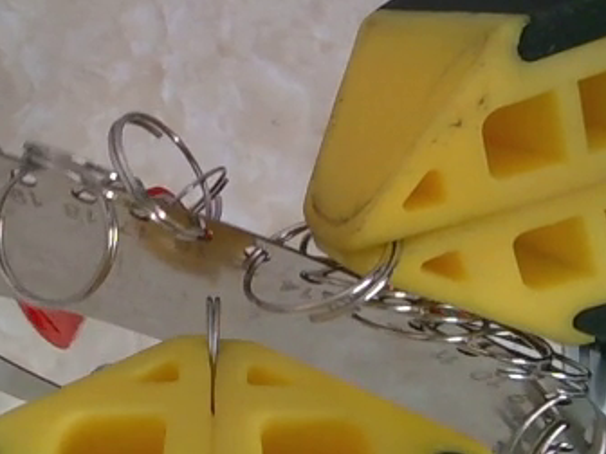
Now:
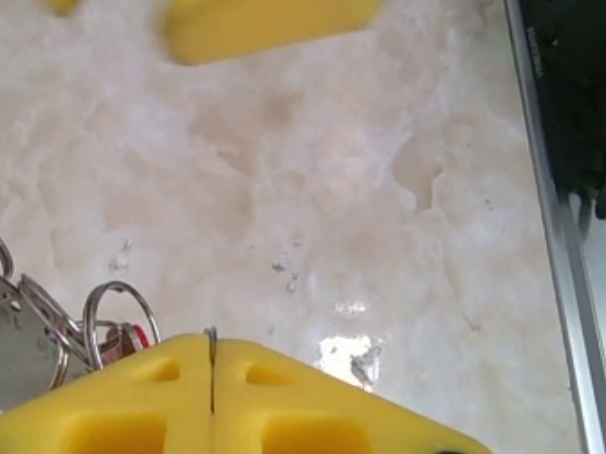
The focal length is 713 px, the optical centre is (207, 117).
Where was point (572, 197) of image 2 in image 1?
[593, 354]
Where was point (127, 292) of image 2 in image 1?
hidden
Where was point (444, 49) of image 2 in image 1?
hidden
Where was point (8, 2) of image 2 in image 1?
[123, 97]
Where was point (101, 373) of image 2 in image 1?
on the gripper
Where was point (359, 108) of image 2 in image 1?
hidden
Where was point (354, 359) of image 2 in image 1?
out of view
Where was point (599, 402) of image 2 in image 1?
out of view
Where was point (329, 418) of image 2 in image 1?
on the gripper
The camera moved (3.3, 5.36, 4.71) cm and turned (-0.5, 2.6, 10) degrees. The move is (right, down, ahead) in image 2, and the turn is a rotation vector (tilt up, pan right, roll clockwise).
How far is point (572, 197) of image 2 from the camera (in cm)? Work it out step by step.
In image 1: (593, 354)
Lens distortion: small
Without the rotation = (593, 354) rotated by (0.5, -2.6, -10) degrees = (585, 276)
Shift in y = 276 - 197 = 79 px
Pixels from centre = 276 - 117 = 159 px
Depth = (focal length * move down - pixels from centre * move ahead) / shift = (713 * 5.36 - 159 * 4.71) / 79 = (3821.68 - 748.89) / 79 = 3072.79 / 79 = 38.9 cm
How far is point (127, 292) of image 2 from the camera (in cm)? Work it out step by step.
In image 1: hidden, so can't triangulate
Depth by eye ≈ 29.2 cm
